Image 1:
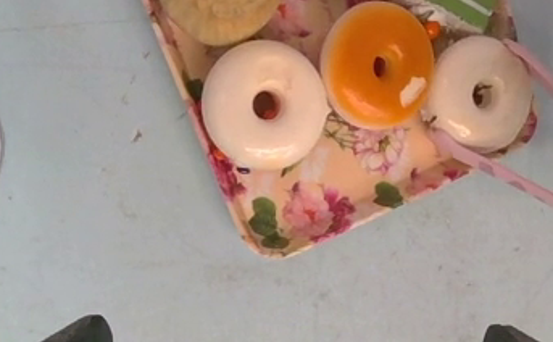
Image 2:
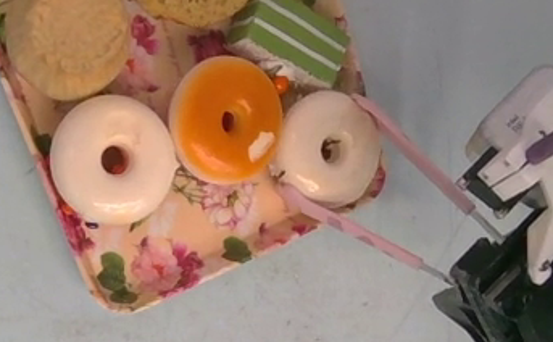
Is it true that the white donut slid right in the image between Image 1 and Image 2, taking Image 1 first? no
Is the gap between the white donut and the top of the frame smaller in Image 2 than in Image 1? no
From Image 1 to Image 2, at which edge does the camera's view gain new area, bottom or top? top
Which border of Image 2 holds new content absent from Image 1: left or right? right
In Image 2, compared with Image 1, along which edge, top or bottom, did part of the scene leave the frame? bottom
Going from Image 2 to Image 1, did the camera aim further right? no
